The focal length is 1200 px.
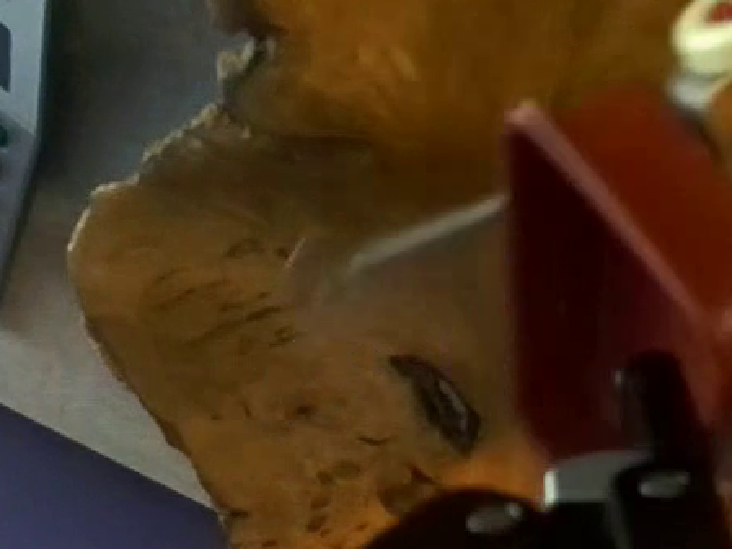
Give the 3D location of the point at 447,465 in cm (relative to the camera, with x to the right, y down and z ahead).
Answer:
(1.7, 3.9, 24.4)

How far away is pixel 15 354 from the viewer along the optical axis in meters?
0.39

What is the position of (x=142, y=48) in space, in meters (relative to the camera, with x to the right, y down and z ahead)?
(-0.052, -0.054, 0.297)

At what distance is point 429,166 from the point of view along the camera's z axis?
244 mm

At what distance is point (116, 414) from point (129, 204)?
0.13 meters

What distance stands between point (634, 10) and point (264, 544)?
13.8cm

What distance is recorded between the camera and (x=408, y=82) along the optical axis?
0.23m

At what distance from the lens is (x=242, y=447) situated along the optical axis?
0.850 feet

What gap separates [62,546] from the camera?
411 millimetres

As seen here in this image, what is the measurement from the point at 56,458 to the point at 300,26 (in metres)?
0.25

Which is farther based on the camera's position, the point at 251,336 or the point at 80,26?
the point at 80,26

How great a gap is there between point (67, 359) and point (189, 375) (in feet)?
0.41

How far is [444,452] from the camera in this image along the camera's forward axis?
0.799ft

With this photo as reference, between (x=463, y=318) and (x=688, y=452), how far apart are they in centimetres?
10.4

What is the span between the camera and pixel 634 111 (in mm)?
168

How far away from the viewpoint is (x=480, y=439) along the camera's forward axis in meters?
0.24

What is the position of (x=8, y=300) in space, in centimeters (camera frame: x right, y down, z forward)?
(-10.6, 0.8, 37.5)

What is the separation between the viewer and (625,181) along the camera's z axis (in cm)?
16.0

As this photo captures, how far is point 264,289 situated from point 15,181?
107mm
